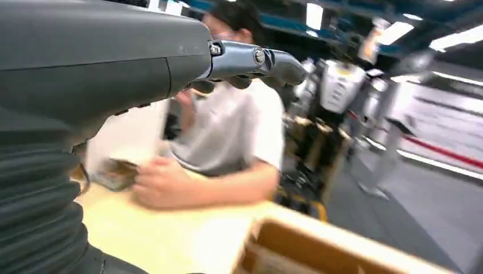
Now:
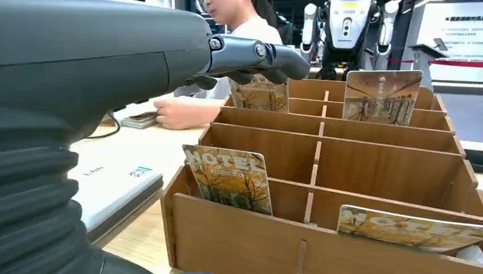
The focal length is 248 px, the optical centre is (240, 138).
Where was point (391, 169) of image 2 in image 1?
out of view
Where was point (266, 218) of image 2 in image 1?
out of view
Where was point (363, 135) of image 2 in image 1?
out of view
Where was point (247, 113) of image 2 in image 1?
out of view
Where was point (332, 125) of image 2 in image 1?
out of view
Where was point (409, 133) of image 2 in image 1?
out of view
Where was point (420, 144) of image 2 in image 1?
out of view
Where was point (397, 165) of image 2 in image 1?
out of view
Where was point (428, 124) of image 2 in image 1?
out of view
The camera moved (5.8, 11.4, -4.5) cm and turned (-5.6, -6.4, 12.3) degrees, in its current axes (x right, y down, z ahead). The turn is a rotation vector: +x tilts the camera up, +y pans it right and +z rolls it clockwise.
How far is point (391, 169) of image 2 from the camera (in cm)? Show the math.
In image 1: out of view, so can't triangulate
Estimated depth ≈ 19.5 cm
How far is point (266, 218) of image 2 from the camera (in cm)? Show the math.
In image 1: out of view, so can't triangulate
Estimated depth ≈ 15.8 cm
